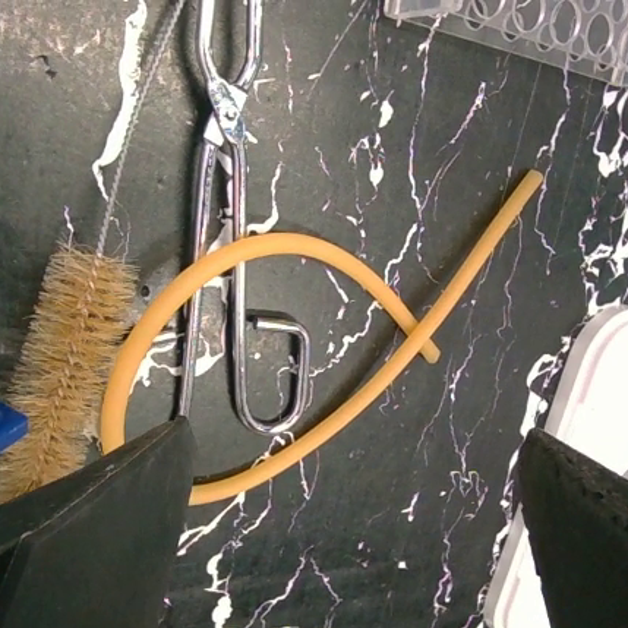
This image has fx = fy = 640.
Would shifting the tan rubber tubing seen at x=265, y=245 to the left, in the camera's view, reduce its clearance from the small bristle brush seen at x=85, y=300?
yes
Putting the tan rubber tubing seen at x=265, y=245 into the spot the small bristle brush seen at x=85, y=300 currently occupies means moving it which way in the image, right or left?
left
